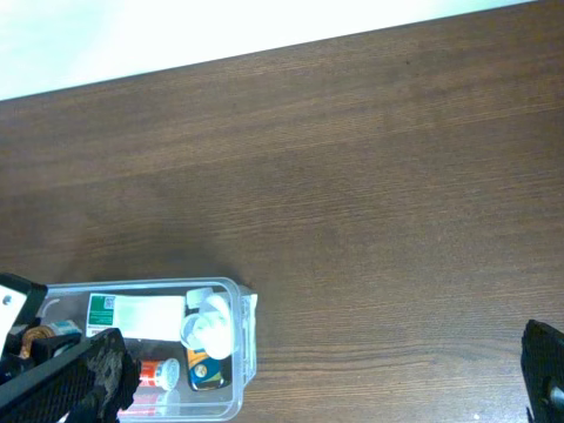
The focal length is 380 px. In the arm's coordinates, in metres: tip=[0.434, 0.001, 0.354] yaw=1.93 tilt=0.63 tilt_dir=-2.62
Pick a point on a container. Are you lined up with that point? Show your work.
Container: at (186, 405)
Where the gripper would land if lowered straight down: (347, 298)
Gap right in the picture: about -0.194 m
Gap up in the picture: about -0.127 m
Picture right, in the arm's axes = (cos(yaw), sin(yaw)) = (cos(1.93), sin(1.93)) = (-0.352, 0.936)
Picture up, in the arm's axes = (-sin(yaw), cos(yaw)) = (-0.936, -0.352)
Move = gap right * picture right + gap up * picture up = -0.194 * (-0.352, 0.936) + (-0.127) * (-0.936, -0.352) = (0.187, -0.137) m
Goal = tip + move = (0.434, 0.001) + (0.187, -0.137) = (0.621, -0.136) m
Length of the move = sqrt(0.187^2 + (-0.137)^2) = 0.232 m
Lined up (within 0.02 m)? 0.232 >= 0.02, so no
